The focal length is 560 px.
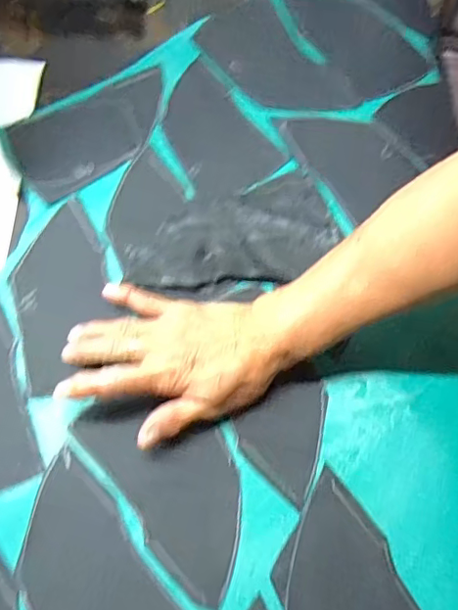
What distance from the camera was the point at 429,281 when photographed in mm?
352

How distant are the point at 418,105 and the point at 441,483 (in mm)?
348

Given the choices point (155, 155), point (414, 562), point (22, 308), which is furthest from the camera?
point (155, 155)

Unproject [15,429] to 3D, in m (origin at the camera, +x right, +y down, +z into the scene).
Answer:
(-0.164, 0.095, 0.427)

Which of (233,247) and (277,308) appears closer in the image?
(277,308)

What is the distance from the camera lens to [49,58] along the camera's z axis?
2.036 ft

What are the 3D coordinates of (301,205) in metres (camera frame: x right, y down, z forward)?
(0.065, -0.089, 0.499)

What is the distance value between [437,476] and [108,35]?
0.554 meters

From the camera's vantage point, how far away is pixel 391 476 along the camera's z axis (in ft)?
1.375

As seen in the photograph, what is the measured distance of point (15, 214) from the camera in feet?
1.640

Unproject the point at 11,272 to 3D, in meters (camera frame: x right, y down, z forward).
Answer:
(-0.189, -0.028, 0.480)

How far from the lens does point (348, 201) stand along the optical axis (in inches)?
19.55

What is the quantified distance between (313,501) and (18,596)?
0.213 metres

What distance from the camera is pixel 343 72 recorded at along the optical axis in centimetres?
56.1

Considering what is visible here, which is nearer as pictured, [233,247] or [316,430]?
[316,430]

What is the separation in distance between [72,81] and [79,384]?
398 millimetres

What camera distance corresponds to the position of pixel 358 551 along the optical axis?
1.309 ft

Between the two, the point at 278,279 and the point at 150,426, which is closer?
the point at 150,426

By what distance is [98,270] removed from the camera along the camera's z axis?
0.491 meters

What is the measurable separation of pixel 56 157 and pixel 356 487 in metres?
0.390

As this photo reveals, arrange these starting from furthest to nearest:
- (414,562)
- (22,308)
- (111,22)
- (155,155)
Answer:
(111,22), (155,155), (22,308), (414,562)

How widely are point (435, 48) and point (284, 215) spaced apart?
10.06 inches

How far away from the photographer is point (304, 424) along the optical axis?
17.02 inches
